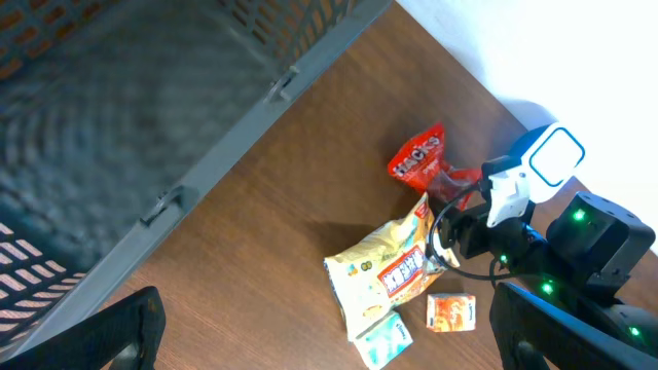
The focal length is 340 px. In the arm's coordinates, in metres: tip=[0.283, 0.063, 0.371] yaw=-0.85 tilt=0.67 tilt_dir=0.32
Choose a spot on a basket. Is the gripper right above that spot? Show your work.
Basket: pixel (149, 83)
Going straight down, the gripper lands at: (245, 251)
Offset right in the picture ≈ -0.131 m
Offset up in the picture ≈ 0.213 m
Picture right, in the arm's axes = (cos(yaw), sin(yaw)) = (cos(-0.85), sin(-0.85)) = (0.660, -0.751)
Picture up, in the arm's axes = (-sin(yaw), cos(yaw)) = (0.751, 0.660)
Move = offset right · picture right + offset up · picture up = -0.131 · (0.660, -0.751) + 0.213 · (0.751, 0.660) = (0.074, 0.239) m
New position = tip + move = (0.283, 0.063) + (0.074, 0.239) = (0.357, 0.302) m
Distance to move = √(0.074² + 0.239²) = 0.250 m
Lined up (within 0.02 m)? 0.250 ≥ 0.02, so no
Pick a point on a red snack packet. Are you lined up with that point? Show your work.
Red snack packet: pixel (418, 168)
Going straight down, the gripper lands at: (245, 251)
Offset right in the picture ≈ 0.250 m
Offset up in the picture ≈ 0.127 m
Picture right, in the arm's axes = (cos(yaw), sin(yaw)) = (cos(-0.85), sin(-0.85)) = (0.660, -0.751)
Picture up, in the arm's axes = (-sin(yaw), cos(yaw)) = (0.751, 0.660)
Move = offset right · picture right + offset up · picture up = 0.250 · (0.660, -0.751) + 0.127 · (0.751, 0.660) = (0.260, -0.104) m
New position = tip + move = (0.283, 0.063) + (0.260, -0.104) = (0.543, -0.041) m
Distance to move = √(0.260² + (-0.104)²) = 0.280 m
Lined up (within 0.02 m)? 0.280 ≥ 0.02, so no
